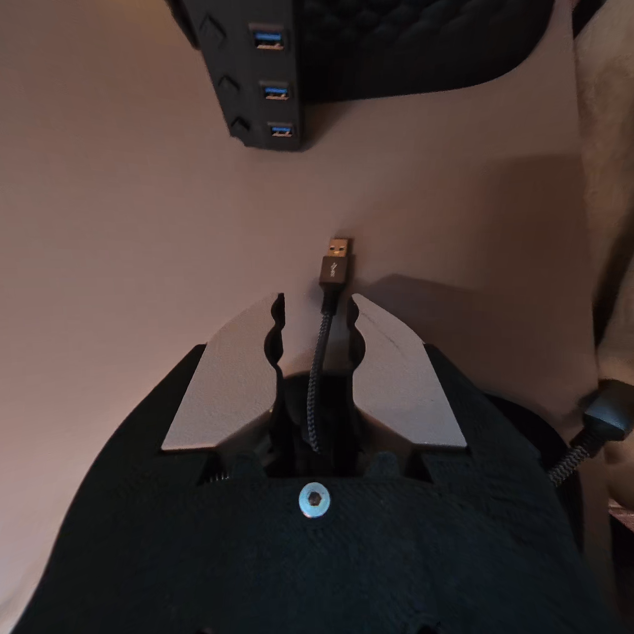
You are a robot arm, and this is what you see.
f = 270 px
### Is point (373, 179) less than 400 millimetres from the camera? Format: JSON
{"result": true}

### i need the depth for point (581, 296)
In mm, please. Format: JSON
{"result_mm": 149}

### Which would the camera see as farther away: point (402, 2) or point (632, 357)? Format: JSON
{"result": "point (402, 2)"}

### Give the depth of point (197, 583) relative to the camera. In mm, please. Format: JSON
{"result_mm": 40}

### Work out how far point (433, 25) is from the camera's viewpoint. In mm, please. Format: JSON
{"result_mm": 153}

